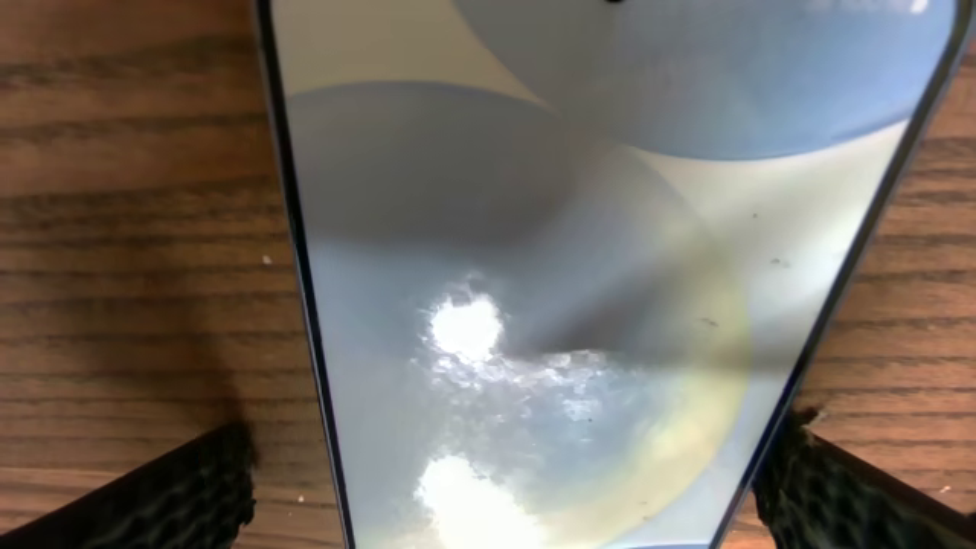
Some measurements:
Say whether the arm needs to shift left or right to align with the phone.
right
